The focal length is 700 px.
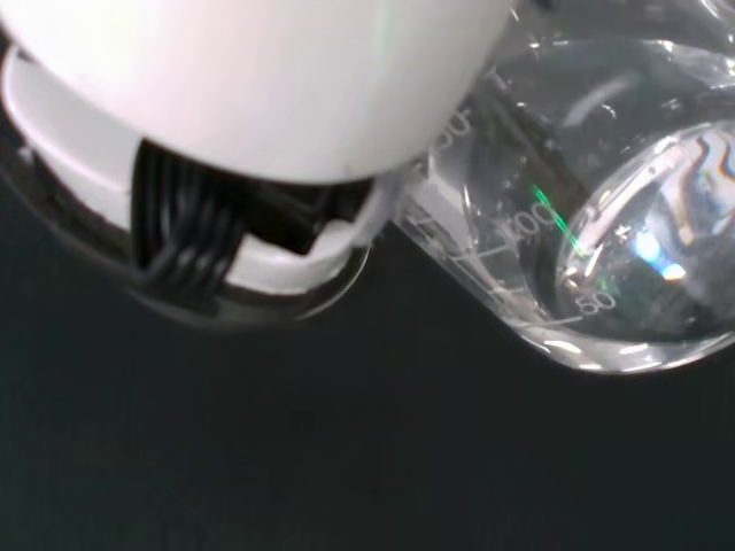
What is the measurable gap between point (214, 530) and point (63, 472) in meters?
0.07

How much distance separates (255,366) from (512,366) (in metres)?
0.09

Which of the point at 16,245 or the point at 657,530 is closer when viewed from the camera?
the point at 657,530

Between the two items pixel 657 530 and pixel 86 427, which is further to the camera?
pixel 86 427

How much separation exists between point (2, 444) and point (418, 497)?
0.17m

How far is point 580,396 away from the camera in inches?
8.66

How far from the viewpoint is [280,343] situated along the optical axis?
256 millimetres

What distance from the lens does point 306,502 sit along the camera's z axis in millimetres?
233

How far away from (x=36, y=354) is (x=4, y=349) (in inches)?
0.65

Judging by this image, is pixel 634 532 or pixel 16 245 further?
pixel 16 245

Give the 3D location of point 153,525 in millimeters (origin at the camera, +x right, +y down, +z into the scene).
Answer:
(-75, 86, 245)

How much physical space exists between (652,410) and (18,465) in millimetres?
228

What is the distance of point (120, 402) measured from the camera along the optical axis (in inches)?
10.51

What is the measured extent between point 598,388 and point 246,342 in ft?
0.41

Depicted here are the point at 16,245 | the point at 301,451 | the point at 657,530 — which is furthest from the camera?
the point at 16,245

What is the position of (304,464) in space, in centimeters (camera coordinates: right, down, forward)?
(-2.2, 6.4, 23.8)

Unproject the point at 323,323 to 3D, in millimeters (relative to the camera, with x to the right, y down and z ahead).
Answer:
(-17, 17, 254)

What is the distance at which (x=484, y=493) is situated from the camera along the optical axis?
218mm

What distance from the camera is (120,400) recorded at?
0.27 m

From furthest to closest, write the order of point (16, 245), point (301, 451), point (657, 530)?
1. point (16, 245)
2. point (301, 451)
3. point (657, 530)

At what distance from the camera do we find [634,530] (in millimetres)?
203

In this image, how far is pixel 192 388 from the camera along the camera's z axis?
0.26 metres

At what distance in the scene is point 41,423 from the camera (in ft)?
0.90
